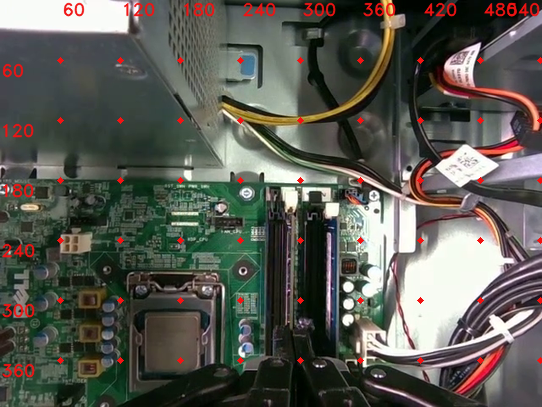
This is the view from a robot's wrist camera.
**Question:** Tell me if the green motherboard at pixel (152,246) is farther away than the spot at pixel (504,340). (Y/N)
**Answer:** Y

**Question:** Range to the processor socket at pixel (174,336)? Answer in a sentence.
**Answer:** That's 18.1 centimeters.

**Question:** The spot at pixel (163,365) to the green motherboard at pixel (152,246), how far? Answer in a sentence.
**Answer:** It's about 6.4 centimeters.

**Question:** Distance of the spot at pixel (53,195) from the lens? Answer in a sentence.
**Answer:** The spot at pixel (53,195) sits about 18.4 centimeters away.

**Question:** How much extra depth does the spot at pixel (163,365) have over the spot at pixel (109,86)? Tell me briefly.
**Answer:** About 11.2 centimeters.

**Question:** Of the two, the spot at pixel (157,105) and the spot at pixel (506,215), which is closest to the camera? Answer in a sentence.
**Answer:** That would be the spot at pixel (157,105).

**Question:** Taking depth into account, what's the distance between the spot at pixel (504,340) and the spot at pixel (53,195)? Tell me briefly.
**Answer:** About 23.2 centimeters.

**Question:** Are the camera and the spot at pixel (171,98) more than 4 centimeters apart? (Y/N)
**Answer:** Y

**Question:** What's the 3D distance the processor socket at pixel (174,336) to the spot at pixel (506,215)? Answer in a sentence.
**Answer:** That's roughly 18.4 centimeters.

